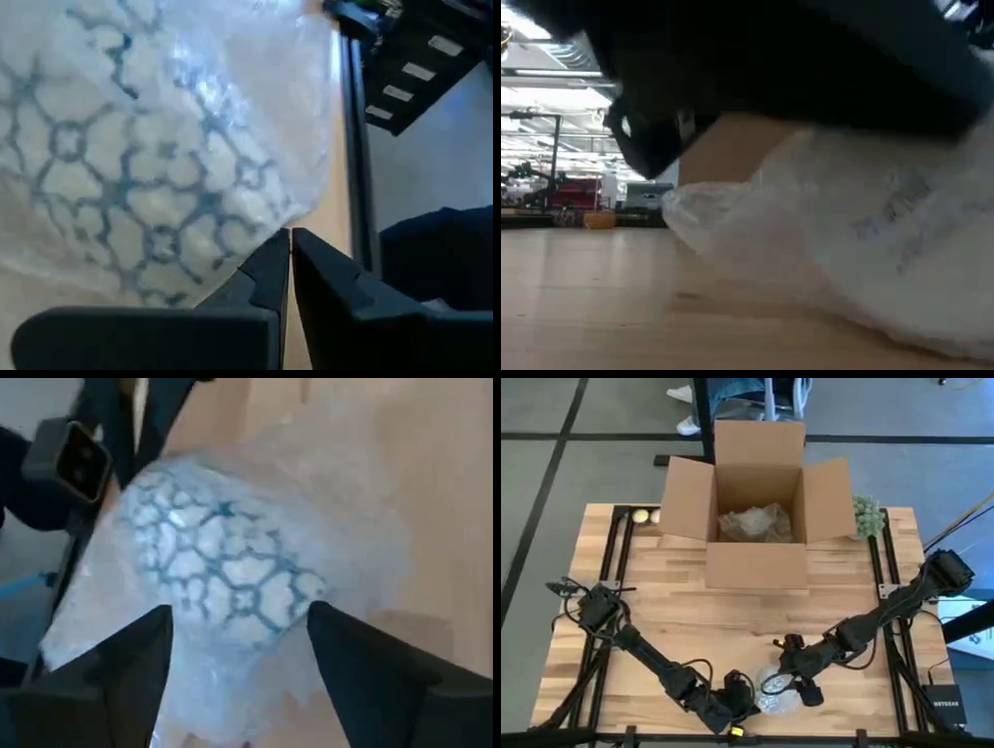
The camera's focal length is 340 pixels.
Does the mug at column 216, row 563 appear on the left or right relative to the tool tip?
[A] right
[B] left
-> [B]
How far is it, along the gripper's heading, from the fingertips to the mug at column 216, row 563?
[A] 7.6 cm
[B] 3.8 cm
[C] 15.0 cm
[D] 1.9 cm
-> [D]
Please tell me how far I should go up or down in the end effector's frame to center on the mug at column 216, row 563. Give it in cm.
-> 1.3 cm up
